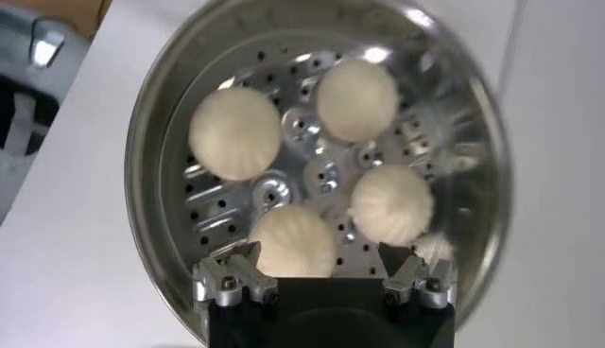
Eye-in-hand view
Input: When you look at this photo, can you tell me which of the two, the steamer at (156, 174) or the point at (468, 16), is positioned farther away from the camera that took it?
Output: The point at (468, 16)
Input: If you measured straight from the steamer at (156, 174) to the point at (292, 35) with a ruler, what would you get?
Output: 17.7 cm
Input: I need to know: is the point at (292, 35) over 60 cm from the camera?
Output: No
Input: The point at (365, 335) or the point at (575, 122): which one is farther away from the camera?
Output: The point at (575, 122)
